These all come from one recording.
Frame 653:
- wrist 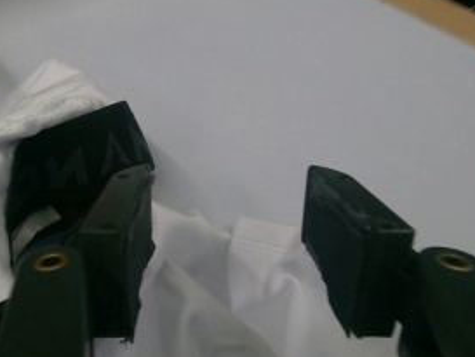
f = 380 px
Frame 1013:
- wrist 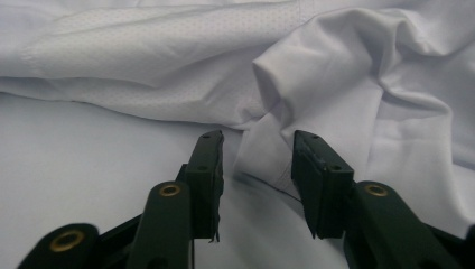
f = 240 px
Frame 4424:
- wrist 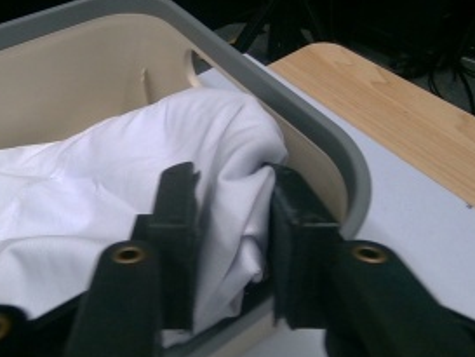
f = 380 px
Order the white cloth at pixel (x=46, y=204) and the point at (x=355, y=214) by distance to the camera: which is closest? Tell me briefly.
The nearer one is the point at (x=355, y=214).

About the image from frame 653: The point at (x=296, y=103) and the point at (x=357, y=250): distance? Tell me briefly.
190 millimetres or so.

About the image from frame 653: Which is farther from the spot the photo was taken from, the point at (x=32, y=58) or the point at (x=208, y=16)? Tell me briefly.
The point at (x=208, y=16), I'd say.

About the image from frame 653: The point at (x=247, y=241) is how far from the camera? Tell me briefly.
I'd say 190 millimetres.

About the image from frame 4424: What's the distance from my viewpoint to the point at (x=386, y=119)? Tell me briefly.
The depth is 303 millimetres.

